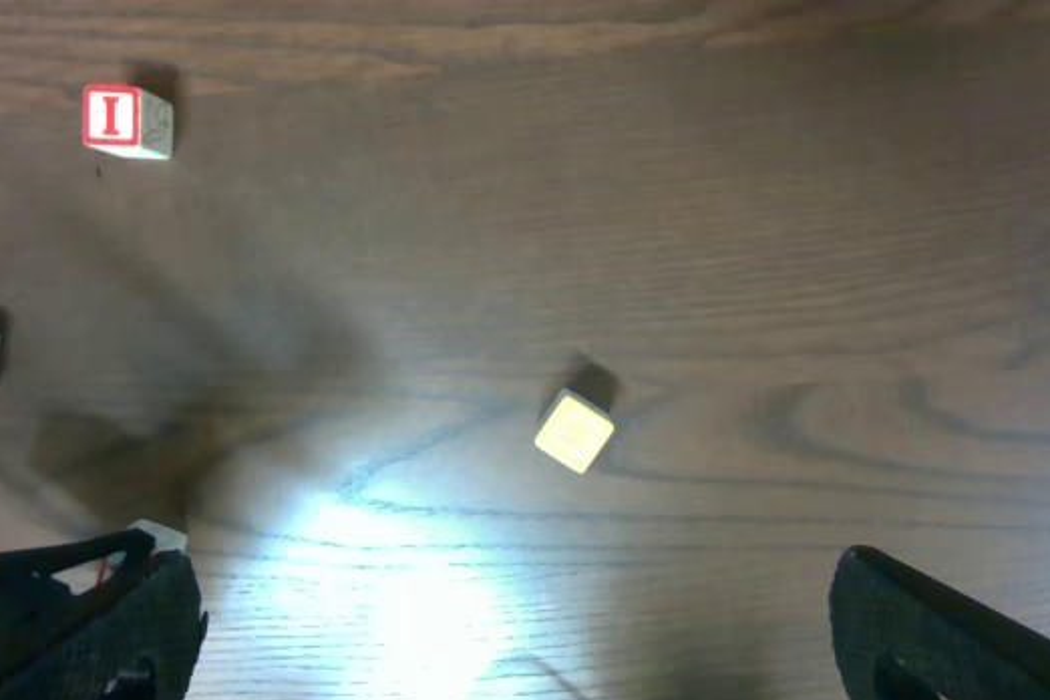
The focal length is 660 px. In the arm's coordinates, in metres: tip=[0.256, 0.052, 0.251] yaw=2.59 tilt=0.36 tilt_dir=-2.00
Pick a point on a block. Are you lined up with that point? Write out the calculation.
Block: pixel (125, 113)
Where the gripper would land: (531, 390)
Gap right in the picture: about -0.203 m
Gap up in the picture: about 0.141 m
Picture right, in the arm's axes = (cos(yaw), sin(yaw)) = (cos(2.59), sin(2.59)) = (-0.852, 0.524)
Picture up, in the arm's axes = (-sin(yaw), cos(yaw)) = (-0.524, -0.852)
Move = gap right * picture right + gap up * picture up = -0.203 * (-0.852, 0.524) + 0.141 * (-0.524, -0.852) = (0.099, -0.227) m
Goal = tip + move = (0.256, 0.052) + (0.099, -0.227) = (0.355, -0.175) m
Distance to move = sqrt(0.099^2 + (-0.227)^2) = 0.248 m
Lined up (within 0.02 m)? 0.248 >= 0.02, so no
